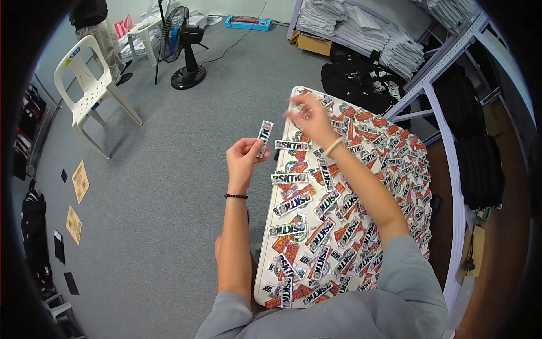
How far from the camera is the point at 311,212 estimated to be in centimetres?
37.7

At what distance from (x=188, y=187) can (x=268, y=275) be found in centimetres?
69.1

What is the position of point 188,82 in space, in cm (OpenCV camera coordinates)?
(-65.4, -70.3, 101.4)

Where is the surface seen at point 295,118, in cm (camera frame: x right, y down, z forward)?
(3.7, -12.2, 34.1)

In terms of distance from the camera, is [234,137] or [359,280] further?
[234,137]

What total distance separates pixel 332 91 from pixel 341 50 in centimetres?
78.2

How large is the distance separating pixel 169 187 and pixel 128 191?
0.299m

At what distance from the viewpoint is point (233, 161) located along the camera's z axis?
0.347 metres

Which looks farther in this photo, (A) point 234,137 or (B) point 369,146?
(A) point 234,137

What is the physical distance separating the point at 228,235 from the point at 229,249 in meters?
0.028

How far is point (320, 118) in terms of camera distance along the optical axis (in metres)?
0.325

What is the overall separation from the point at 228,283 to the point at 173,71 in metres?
1.472

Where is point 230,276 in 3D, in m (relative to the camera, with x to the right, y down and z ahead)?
(-0.092, 0.196, 0.298)

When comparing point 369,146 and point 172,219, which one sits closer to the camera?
point 369,146

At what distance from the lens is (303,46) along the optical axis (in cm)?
117.6

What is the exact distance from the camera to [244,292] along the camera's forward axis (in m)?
0.287

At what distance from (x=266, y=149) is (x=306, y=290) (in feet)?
1.102

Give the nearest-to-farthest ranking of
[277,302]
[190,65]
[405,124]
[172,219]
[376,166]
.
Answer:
[277,302] < [376,166] < [172,219] < [190,65] < [405,124]

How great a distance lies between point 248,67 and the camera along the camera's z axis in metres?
1.099

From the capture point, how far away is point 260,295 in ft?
1.022

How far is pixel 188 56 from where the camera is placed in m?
0.836

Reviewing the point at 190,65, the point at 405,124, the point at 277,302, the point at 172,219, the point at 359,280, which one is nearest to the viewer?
the point at 277,302

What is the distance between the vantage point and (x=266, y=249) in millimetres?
342
